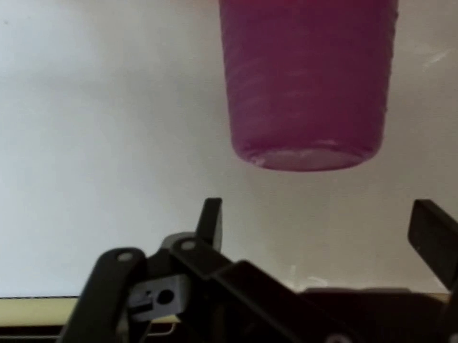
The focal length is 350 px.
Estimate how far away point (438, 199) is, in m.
0.23
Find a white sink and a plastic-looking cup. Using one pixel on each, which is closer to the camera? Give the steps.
White sink: pixel (83, 191), depth: about 20.4 cm
Plastic-looking cup: pixel (308, 85), depth: about 11.1 cm
Compare the depths: 11.1 < 20.4
Closer to the camera: plastic-looking cup
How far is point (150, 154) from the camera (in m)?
0.21
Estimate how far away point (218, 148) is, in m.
0.21
